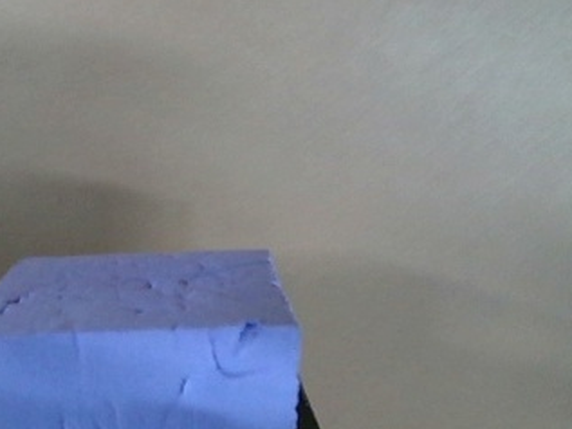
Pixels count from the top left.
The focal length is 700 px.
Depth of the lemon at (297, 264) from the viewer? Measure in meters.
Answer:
I don't see the lemon anywhere in the frame.
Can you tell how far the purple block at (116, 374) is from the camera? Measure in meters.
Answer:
In this image, the depth of the purple block at (116, 374) is roughly 0.115 m.
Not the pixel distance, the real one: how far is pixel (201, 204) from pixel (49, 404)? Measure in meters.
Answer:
The estimated distance from pixel (49, 404) to pixel (201, 204) is 0.137 m.
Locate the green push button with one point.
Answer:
I can't tell, because I don't see any green push button.
